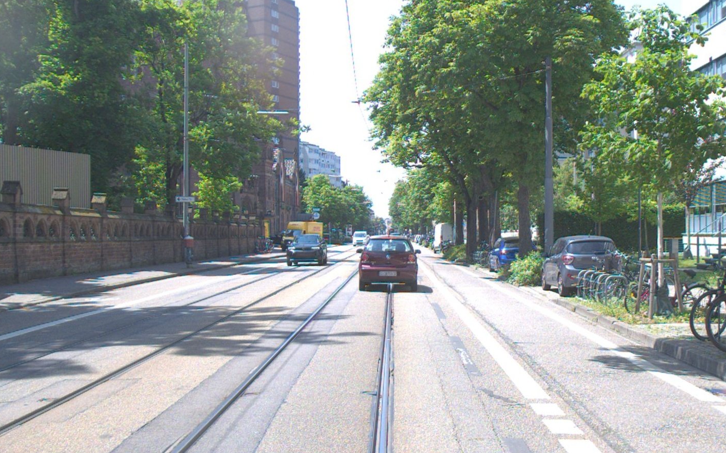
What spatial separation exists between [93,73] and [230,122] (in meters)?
13.9

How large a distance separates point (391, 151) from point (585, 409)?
46.4m

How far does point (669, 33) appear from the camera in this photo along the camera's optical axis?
14.5 m

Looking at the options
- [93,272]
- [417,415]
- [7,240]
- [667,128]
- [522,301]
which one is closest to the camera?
[417,415]

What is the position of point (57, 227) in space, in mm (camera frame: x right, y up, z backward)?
(-10154, -16, -28408)

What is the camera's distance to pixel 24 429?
6989 mm

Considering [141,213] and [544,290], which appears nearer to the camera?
[544,290]

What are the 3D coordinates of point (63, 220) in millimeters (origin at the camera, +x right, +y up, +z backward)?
(-10034, 173, -28617)

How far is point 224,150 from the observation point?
4963 cm

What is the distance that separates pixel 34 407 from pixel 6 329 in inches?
308

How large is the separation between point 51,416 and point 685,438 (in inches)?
213

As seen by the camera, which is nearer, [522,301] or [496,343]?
[496,343]

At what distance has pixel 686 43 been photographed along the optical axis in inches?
569

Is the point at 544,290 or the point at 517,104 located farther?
the point at 517,104

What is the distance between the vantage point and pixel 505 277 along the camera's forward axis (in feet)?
94.0

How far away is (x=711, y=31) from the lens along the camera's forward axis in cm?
1431

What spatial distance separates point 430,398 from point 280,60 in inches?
1812

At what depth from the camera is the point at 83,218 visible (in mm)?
30368

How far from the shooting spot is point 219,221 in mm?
53899

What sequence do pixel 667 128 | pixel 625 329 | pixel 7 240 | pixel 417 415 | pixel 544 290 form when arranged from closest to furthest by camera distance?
pixel 417 415, pixel 625 329, pixel 667 128, pixel 544 290, pixel 7 240

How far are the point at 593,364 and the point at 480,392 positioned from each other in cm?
255

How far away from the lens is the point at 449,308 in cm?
1723

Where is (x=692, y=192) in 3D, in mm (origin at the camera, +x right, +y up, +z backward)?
(15368, 1533, -37719)
